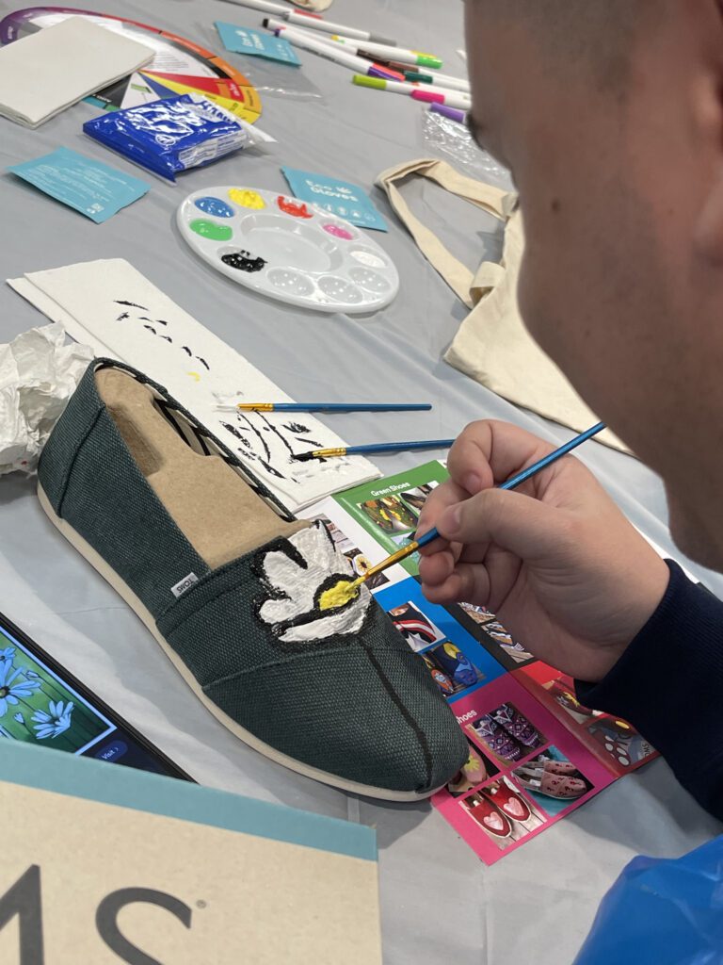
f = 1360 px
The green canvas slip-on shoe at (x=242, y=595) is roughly 9.1 centimeters across.
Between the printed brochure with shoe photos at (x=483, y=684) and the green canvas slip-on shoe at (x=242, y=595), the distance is 13.4 centimeters.
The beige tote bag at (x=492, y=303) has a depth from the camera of 93.1 centimeters.
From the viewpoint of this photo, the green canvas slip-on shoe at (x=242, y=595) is 61.5 centimeters away.
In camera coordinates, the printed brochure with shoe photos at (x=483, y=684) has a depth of 66.8 centimeters.
